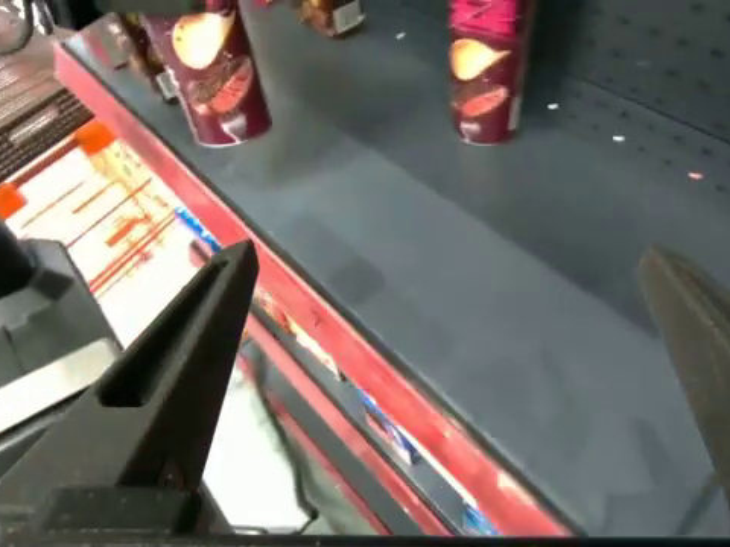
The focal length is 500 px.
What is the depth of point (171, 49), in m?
0.34
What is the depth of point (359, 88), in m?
0.54
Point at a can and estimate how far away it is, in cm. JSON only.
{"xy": [490, 23], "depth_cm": 38.8}
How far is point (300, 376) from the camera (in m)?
0.77
